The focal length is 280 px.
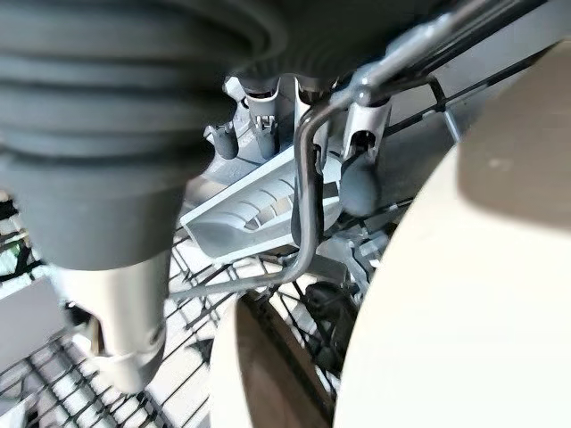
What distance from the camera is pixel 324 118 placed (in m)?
0.094

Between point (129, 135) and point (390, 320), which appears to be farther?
point (390, 320)

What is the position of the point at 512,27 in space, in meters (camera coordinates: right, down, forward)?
(0.127, -0.106, 0.146)

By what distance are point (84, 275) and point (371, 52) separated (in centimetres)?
9.4

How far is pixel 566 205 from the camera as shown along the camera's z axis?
6.1 centimetres

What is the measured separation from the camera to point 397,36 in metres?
0.070

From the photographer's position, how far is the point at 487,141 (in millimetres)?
82

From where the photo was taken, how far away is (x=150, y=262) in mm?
77

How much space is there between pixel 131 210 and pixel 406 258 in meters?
0.073

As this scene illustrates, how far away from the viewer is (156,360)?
0.396 ft

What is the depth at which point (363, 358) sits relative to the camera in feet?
0.262

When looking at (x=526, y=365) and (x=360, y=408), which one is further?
(x=360, y=408)

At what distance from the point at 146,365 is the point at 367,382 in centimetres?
8.9

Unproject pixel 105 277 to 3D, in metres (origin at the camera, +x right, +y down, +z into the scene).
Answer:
(-0.044, 0.013, 0.074)

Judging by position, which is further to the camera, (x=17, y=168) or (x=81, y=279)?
(x=81, y=279)

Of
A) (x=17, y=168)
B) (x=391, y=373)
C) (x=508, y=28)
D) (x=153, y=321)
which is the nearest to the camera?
(x=17, y=168)

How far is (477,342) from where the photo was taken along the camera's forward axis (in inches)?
2.37

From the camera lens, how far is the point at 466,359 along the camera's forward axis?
60 millimetres

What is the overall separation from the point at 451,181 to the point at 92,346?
0.127m

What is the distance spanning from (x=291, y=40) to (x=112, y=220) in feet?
0.184

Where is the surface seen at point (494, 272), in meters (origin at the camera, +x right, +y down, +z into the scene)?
(0.050, 0.010, 0.064)

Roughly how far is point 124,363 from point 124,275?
0.055m

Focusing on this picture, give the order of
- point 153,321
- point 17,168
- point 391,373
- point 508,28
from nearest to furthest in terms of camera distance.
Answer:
point 17,168
point 391,373
point 153,321
point 508,28
